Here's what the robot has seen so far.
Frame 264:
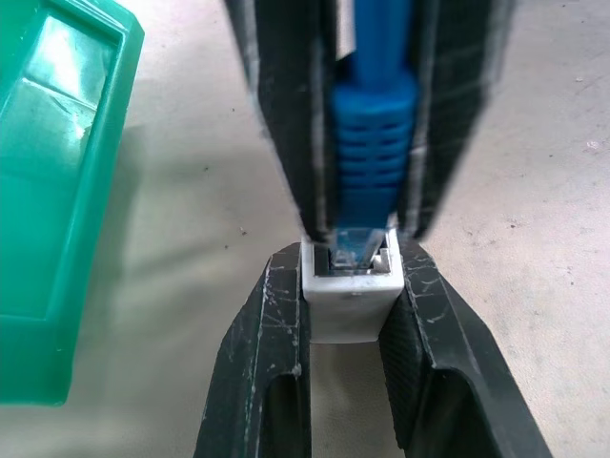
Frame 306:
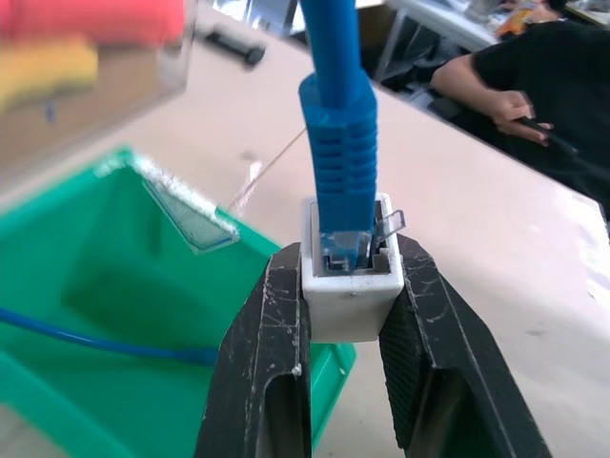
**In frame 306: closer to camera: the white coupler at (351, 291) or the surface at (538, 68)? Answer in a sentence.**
Comparing the white coupler at (351, 291) with the surface at (538, 68), the nearer to the camera is the white coupler at (351, 291).

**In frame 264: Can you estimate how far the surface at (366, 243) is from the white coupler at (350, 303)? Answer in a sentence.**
From the white coupler at (350, 303) to the surface at (366, 243) it is 0.016 m.

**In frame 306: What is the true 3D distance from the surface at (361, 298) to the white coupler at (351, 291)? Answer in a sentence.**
From the surface at (361, 298) to the white coupler at (351, 291) it is 0.003 m.

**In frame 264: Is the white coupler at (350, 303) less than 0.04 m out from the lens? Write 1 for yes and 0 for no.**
0

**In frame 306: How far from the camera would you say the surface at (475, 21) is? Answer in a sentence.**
Looking through the camera, the surface at (475, 21) is about 1.251 m away.

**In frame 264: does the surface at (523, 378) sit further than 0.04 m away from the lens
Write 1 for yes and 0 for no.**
1

